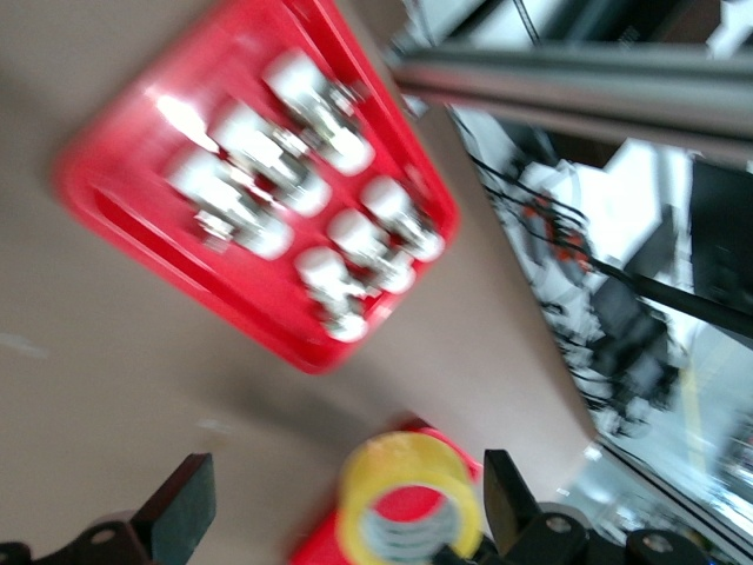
### How far should you strafe to line up with the tape @ (x=401, y=459)?
27 millimeters right

### After going 460 millimeters forward, am I still short of the tape @ (x=401, y=459)? Yes or no?
no

